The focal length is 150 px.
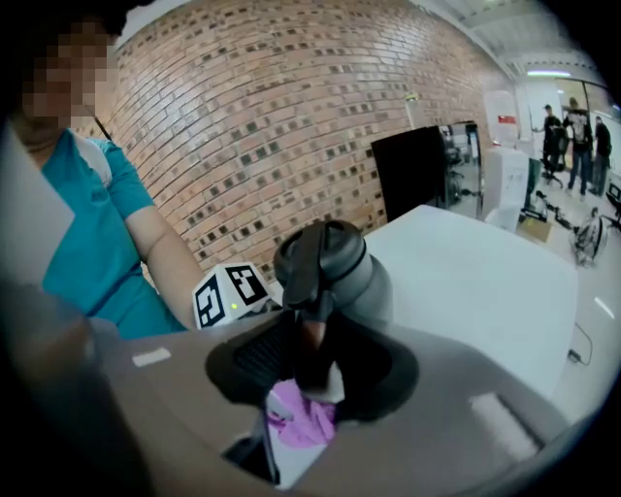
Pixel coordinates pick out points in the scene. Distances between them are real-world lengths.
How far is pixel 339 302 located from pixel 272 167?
26.31 inches

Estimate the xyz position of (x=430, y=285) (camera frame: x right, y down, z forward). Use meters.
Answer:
(0.251, 0.093, 0.257)

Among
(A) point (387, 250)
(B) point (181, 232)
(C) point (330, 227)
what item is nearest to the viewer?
(C) point (330, 227)

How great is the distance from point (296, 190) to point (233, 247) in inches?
17.29

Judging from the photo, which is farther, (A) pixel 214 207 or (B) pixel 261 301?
(A) pixel 214 207

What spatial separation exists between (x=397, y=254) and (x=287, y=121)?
2.280ft

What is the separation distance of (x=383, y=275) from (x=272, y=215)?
654 mm

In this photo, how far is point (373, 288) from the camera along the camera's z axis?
0.403ft

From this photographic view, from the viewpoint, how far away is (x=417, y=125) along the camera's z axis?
45.1 cm

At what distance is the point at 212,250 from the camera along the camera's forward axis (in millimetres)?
692

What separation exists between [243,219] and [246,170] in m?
0.236

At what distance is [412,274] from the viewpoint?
0.302 meters

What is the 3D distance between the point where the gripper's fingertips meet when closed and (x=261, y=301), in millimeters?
81

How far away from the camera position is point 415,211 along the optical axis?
51.1cm

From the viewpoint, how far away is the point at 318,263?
105 millimetres

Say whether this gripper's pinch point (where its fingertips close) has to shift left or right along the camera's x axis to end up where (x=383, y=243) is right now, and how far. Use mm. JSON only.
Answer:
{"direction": "right", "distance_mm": 231}

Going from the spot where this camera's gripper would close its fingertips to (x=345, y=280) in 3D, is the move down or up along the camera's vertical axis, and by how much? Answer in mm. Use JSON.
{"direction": "up", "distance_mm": 24}

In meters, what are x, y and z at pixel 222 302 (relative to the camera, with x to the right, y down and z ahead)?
(-0.085, 0.056, 0.119)

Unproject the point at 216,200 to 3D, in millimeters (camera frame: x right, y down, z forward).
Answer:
(-454, -198, 605)

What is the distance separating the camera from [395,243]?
16.30 inches

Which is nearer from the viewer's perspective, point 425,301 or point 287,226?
point 425,301

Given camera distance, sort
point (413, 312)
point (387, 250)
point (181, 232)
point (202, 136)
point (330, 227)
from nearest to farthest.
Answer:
point (330, 227) → point (413, 312) → point (387, 250) → point (202, 136) → point (181, 232)

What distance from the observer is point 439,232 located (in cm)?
36.9

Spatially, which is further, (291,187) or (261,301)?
(291,187)

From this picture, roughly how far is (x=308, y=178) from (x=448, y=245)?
2.044 feet

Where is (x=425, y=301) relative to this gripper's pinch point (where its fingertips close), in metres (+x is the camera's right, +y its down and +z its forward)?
(0.230, 0.064, 0.130)

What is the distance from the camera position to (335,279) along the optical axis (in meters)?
0.107
